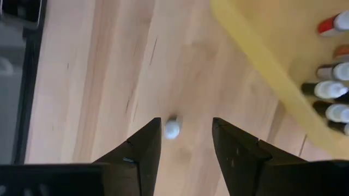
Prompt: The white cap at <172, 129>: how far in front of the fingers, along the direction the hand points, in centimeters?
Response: Something like 7cm.

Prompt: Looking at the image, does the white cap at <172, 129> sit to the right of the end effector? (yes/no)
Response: no

